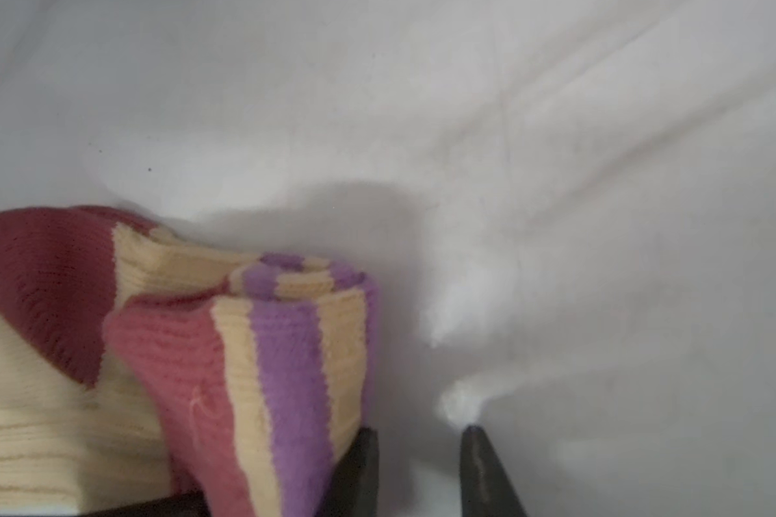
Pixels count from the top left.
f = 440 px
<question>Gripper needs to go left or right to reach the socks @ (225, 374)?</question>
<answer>Left</answer>
